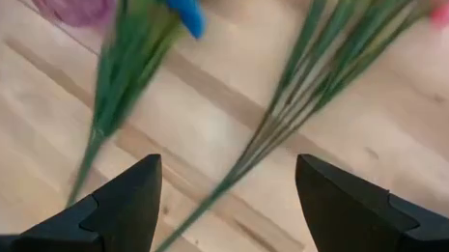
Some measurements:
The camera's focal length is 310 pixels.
The pink spray seen at 323,71 sits 252 millimeters from the camera.
The actual distance between the surface at 134,160 and the pink spray seen at 323,71 is close to 181 millimeters.
Straight-line distance, the surface at 367,166 to the surface at 202,125: 137 millimeters.
The distance between the lens and the surface at 69,152 is 294 millimeters.
The distance from the camera to the surface at 134,160 is 284 millimeters.
The depth of the surface at 422,222 is 64 millimeters.
In camera coordinates, the surface at 292,35 has a depth of 255 millimeters.
